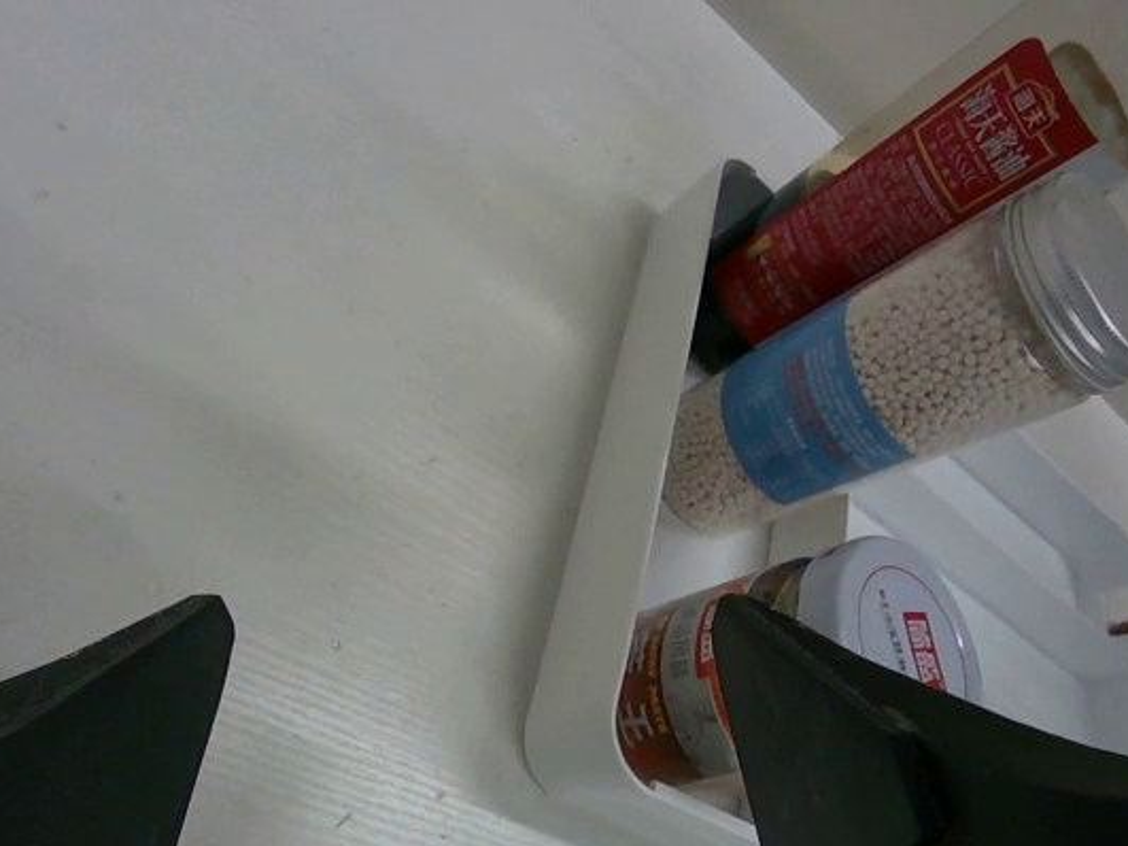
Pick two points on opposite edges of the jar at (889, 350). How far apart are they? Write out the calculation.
True size: about 5.3 cm
Edges: (860, 292), (940, 451)
Size in pixels = sqrt((940 - 860)^2 + (451 - 292)^2) = 178 px
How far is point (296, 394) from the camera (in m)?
0.244
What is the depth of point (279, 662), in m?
0.216
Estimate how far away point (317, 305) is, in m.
0.258
